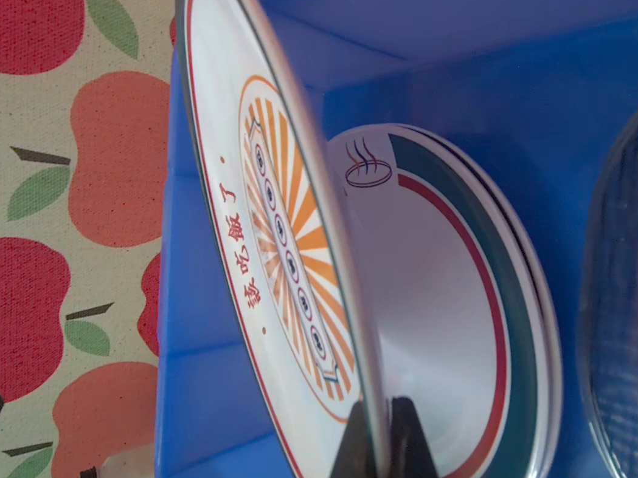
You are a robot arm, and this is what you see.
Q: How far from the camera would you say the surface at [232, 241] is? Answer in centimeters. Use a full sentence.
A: In this image, the depth of the surface at [232, 241] is roughly 20.9 cm.
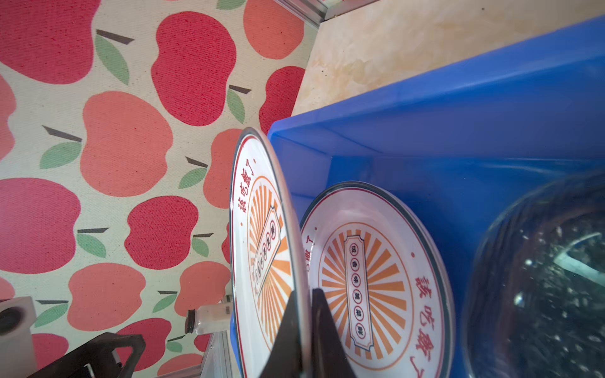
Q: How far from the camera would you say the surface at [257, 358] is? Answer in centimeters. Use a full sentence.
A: In this image, the depth of the surface at [257, 358] is roughly 17.3 cm.
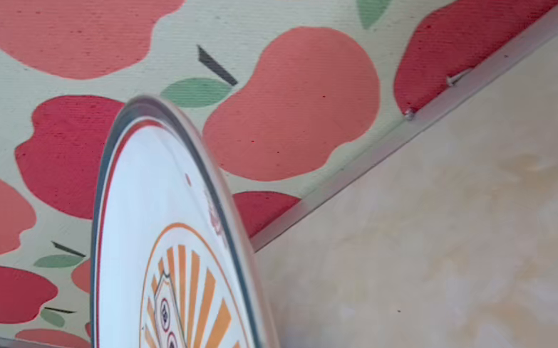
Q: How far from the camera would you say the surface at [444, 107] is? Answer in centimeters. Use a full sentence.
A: In this image, the depth of the surface at [444, 107] is roughly 42.9 cm.
